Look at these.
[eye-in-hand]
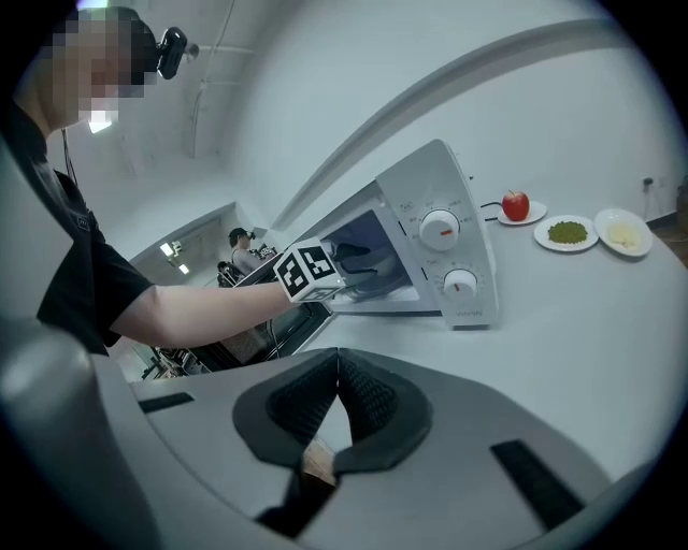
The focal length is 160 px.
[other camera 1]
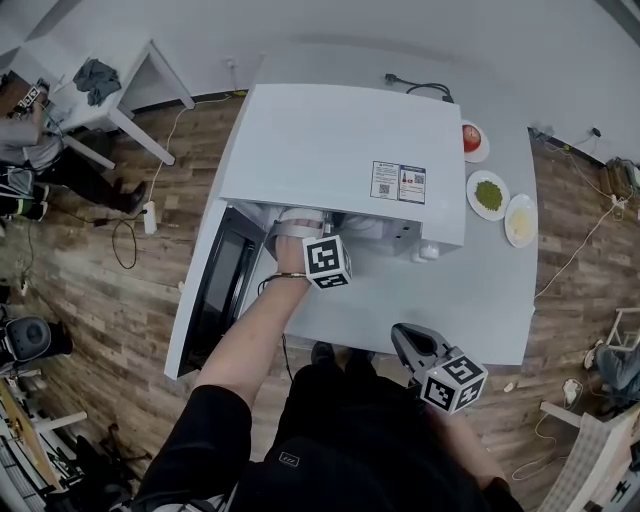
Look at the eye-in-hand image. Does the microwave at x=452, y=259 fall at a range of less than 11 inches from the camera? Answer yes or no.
Yes.
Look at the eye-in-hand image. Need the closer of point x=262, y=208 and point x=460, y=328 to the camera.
When point x=262, y=208 and point x=460, y=328 are compared by distance to the camera, the closer is point x=460, y=328.
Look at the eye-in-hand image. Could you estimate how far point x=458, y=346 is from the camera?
Seen from the camera, point x=458, y=346 lies at a depth of 7.9 inches.
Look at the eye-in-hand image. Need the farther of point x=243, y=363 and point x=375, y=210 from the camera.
As for point x=243, y=363 and point x=375, y=210, the farther away is point x=243, y=363.
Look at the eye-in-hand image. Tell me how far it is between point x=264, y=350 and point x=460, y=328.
In the real scene, point x=264, y=350 and point x=460, y=328 are separated by 17.8 inches, point to point.
